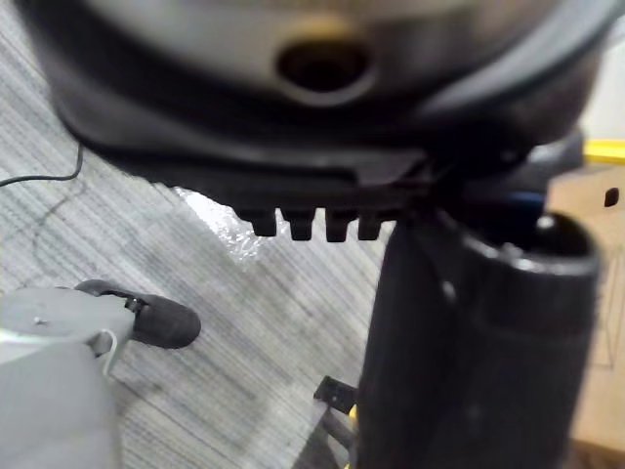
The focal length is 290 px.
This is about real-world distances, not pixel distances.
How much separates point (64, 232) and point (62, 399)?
1.465 feet

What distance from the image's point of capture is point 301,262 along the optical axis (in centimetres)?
69.9

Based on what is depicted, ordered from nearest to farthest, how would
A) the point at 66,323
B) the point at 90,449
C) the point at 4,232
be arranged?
1. the point at 90,449
2. the point at 66,323
3. the point at 4,232

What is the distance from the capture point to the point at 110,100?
45 mm

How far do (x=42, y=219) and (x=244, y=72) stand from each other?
0.60 metres

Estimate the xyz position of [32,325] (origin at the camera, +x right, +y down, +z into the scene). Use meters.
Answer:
(-0.200, 0.051, 0.196)

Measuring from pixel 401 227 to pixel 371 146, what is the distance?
0.02 m

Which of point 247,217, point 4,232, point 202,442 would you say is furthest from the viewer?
point 202,442

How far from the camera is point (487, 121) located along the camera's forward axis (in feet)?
0.15

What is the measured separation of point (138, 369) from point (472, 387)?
0.62 metres

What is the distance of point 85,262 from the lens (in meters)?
0.48

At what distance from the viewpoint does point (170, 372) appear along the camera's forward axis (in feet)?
1.78

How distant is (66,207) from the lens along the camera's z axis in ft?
1.55

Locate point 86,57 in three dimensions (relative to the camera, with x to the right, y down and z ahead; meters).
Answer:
(-0.034, -0.028, 0.041)

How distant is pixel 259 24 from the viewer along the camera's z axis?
0.04 m

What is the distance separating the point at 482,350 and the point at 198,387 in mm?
638

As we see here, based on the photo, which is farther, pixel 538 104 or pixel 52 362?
pixel 52 362

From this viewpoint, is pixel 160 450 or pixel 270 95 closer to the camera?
pixel 270 95

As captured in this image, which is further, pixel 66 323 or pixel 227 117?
pixel 66 323

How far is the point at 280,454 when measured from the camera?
650mm

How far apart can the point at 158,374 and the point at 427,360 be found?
0.61 metres

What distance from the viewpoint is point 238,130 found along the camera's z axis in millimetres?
47

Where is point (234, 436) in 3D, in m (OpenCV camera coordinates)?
(-0.187, 0.380, 0.599)
